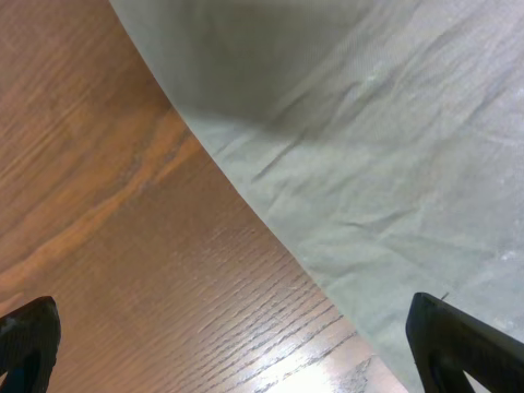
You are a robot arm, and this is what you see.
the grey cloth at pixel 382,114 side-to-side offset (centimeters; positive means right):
+8.9
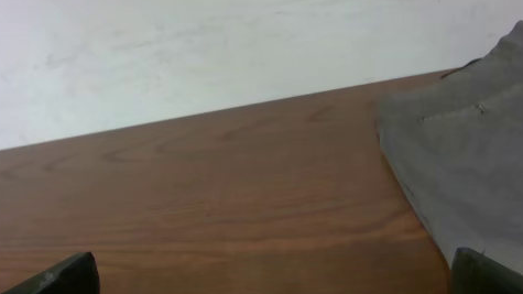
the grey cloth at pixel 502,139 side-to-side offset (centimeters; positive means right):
+22.0
